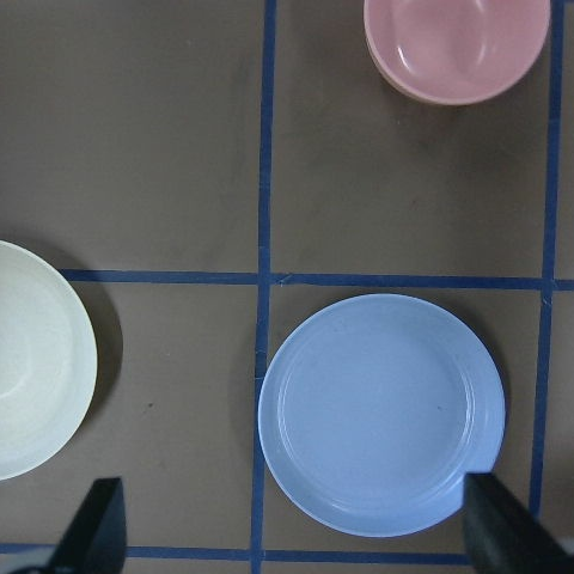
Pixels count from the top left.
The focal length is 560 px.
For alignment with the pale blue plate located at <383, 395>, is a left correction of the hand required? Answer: nope
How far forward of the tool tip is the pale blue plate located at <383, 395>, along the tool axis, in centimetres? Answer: roughly 30.7 centimetres
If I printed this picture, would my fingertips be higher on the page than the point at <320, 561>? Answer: yep
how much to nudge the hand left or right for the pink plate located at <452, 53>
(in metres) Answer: 0.156 metres to the right
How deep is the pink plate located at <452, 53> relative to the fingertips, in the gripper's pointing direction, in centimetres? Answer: roughly 32.6 centimetres
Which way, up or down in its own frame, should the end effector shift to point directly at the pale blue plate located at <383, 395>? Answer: down
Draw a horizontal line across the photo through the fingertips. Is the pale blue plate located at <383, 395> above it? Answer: yep
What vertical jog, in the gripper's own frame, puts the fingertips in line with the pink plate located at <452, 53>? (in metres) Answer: 0.217 metres up
